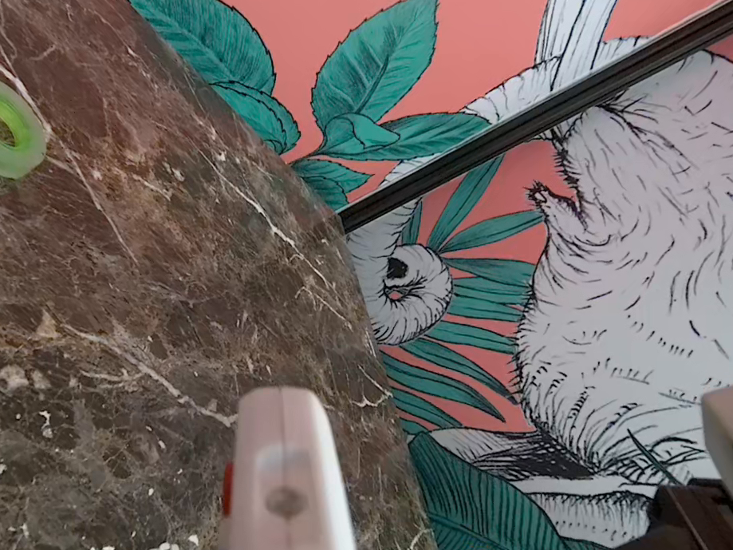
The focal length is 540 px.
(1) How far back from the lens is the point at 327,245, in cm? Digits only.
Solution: 79.4
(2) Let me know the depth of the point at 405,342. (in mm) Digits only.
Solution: 893
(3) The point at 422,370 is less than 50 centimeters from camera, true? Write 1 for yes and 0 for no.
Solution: 0
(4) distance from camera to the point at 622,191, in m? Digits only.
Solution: 0.848
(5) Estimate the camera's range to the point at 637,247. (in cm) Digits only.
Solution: 81.6
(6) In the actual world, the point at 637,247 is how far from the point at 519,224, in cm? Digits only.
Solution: 15.8
